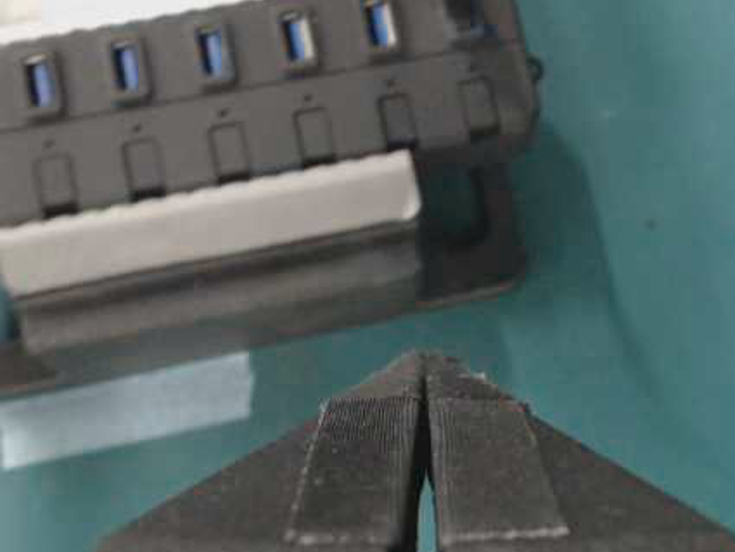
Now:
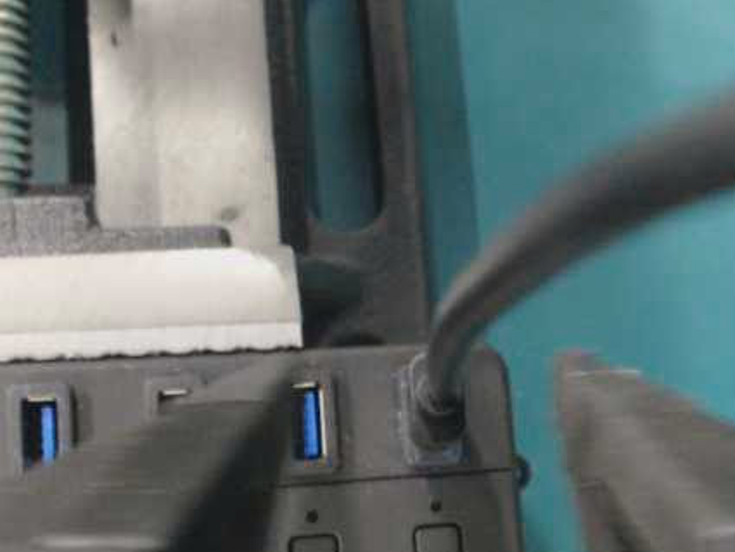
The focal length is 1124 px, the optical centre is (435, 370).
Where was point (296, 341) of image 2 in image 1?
out of view
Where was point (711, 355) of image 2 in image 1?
[681, 7]
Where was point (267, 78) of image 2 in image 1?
out of view
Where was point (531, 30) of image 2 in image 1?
out of view
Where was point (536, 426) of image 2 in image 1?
[555, 74]
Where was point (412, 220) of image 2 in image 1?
out of view
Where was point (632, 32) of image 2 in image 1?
out of view
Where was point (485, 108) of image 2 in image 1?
out of view
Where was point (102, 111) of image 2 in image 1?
out of view
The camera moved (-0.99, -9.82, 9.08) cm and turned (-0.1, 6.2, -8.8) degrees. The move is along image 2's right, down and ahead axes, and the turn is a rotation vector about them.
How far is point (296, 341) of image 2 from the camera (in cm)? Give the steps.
In image 1: out of view, so can't triangulate
Estimated depth ≈ 18.7 cm
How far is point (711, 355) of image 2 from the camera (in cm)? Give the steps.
In image 1: (681, 7)
Lens distortion: small
Without the rotation = (681, 7) rotated by (0.1, -6.2, 8.8) degrees = (608, 44)
Disparity in y = 44 - 355 = -311 px
Pixels from centre = 44 - 370 = -326 px
Depth = (focal length × move down - pixels from centre × move ahead) / disparity = (1124 × (-9.82) - (-326) × 9.08) / (-311) = (-11037.68 - (-2960.08)) / (-311) = -8077.6 / (-311) = 26.0 cm
